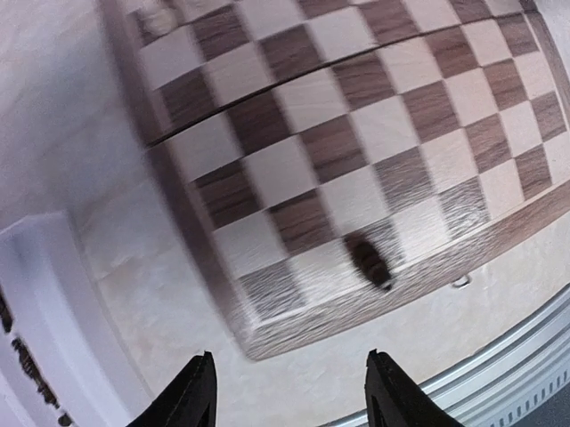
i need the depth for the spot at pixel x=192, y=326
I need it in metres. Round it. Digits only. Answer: 0.21
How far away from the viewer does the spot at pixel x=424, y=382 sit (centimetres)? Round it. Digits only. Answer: 21
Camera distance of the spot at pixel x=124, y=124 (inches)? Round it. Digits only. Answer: 7
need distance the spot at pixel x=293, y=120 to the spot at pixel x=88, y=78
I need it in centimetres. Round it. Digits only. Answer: 16
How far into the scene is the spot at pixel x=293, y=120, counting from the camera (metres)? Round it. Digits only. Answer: 0.16
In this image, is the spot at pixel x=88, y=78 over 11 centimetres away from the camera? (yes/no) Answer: yes
